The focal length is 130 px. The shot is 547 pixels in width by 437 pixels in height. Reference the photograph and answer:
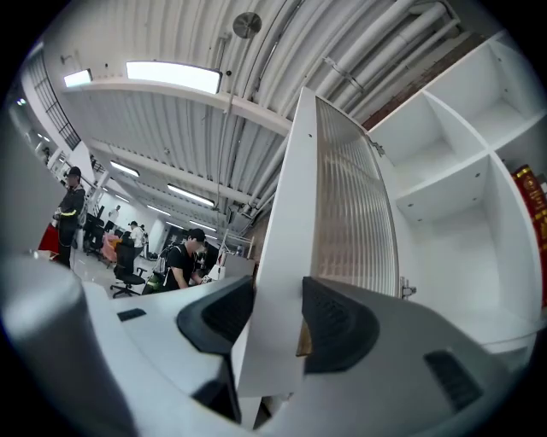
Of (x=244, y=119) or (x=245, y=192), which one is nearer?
(x=244, y=119)

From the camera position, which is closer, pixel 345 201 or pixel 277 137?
pixel 345 201

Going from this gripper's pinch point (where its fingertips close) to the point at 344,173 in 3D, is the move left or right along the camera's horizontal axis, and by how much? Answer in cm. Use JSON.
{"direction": "right", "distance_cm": 10.7}

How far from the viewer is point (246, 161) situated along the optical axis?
2094 mm

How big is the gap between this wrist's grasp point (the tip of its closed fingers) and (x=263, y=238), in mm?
2350

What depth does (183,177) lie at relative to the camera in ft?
8.329

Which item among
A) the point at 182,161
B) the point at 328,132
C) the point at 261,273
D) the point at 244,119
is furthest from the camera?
the point at 182,161

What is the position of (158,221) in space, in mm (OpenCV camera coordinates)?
(-4266, 267, 3726)

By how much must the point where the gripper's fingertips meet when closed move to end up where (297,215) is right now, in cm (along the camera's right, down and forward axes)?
(2.7, -5.2, 1.4)

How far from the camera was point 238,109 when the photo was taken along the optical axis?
42.95 inches

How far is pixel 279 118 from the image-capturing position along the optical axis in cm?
123.7

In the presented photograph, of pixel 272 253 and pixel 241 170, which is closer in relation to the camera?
pixel 272 253

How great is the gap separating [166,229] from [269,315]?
5447 millimetres

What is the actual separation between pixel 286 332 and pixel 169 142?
3.007 m

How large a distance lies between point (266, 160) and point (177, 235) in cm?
421.8

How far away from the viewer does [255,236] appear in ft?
9.568

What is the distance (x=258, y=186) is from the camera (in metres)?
1.967

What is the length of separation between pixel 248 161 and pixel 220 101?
1123 millimetres

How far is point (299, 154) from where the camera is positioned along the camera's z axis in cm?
14.3

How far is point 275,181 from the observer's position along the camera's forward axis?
69.81 inches

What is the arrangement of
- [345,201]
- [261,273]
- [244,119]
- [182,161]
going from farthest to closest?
[182,161] > [244,119] > [345,201] > [261,273]

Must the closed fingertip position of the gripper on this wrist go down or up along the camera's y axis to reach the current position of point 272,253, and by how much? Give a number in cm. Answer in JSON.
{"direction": "up", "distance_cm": 2.0}

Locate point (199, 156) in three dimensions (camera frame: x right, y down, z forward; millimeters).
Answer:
(-1444, -1085, 2108)

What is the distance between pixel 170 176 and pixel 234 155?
1859mm

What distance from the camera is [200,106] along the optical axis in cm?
123.0

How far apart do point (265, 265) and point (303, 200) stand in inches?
2.81

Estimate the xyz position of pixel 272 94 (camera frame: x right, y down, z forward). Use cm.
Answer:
(-4.3, -126.3, 106.8)
